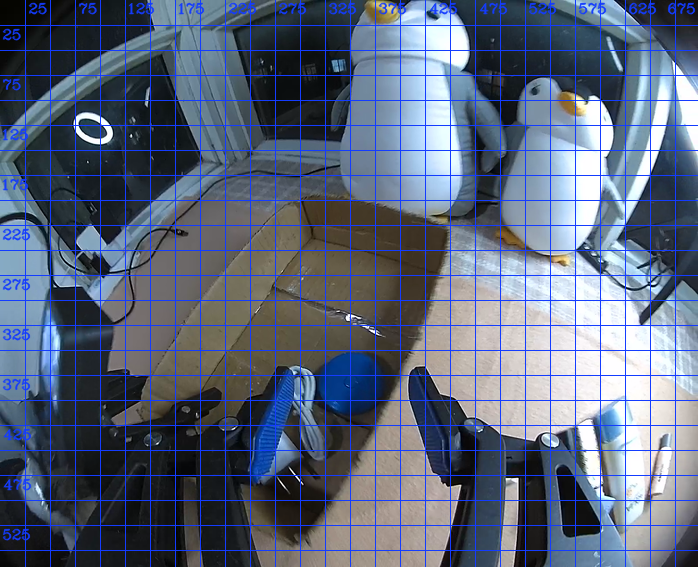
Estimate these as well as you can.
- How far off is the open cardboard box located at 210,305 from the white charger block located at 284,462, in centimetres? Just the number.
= 14.3
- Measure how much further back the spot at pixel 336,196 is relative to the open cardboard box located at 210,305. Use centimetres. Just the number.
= 4.3
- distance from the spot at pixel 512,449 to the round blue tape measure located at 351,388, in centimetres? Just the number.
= 14.3
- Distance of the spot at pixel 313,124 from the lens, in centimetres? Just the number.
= 43.5
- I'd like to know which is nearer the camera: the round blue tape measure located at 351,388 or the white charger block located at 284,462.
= white charger block
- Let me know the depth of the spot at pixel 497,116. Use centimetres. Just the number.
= 20.3
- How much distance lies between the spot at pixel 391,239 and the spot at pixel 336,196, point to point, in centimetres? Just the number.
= 7.0
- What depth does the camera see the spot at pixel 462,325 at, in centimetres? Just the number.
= 23.3
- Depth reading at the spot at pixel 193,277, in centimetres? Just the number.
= 31.6
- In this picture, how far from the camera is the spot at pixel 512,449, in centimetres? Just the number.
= 6.2
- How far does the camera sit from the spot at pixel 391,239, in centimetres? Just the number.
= 26.3
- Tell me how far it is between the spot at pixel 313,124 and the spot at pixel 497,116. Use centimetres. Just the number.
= 35.8
